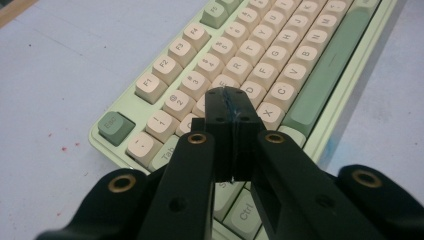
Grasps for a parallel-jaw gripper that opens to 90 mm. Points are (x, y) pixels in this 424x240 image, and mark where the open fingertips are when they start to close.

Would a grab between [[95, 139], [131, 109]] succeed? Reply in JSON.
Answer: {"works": true}

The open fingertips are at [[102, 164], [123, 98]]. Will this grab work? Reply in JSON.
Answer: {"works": true}

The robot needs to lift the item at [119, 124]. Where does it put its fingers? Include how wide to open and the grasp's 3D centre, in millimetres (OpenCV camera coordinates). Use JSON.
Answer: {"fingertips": [[94, 150], [136, 105]], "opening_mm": 40, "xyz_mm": [-66, 5, 149]}

